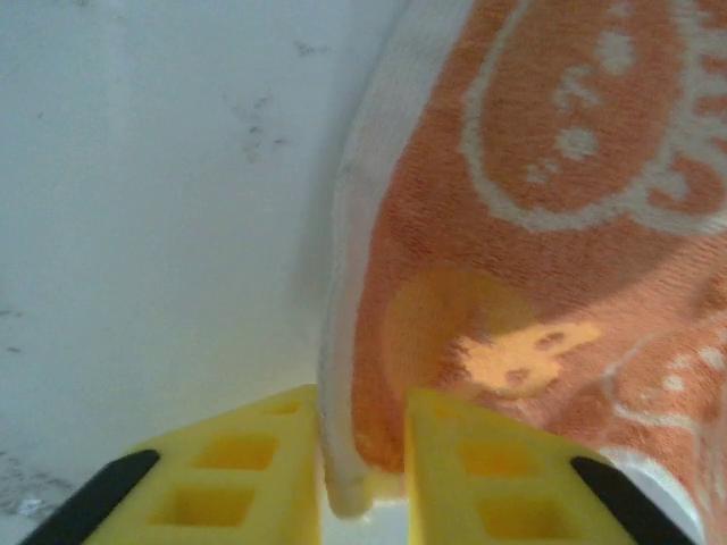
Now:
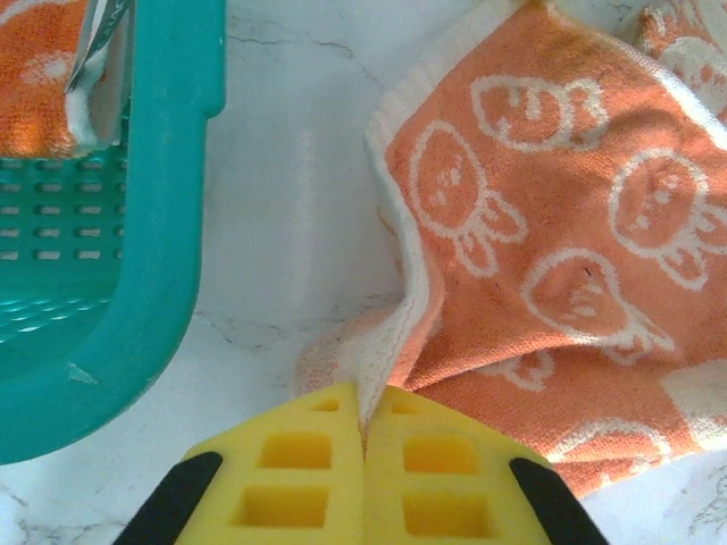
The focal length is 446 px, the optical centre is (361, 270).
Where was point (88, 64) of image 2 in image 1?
out of view
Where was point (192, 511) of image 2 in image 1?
on the gripper
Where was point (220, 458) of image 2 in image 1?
on the gripper
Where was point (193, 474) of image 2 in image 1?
on the gripper
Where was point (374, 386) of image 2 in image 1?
moved
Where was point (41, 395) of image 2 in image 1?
out of view
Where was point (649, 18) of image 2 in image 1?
out of view
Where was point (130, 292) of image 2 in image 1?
moved
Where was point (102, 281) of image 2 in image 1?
out of view
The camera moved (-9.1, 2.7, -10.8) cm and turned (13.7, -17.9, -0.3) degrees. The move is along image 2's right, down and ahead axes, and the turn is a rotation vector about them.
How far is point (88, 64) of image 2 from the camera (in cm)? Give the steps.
Match in image 1: out of view, so can't triangulate
Depth ≈ 13.8 cm
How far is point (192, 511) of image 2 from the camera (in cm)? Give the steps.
Match in image 1: it moves with the camera, so can't triangulate
Depth ≈ 5.3 cm
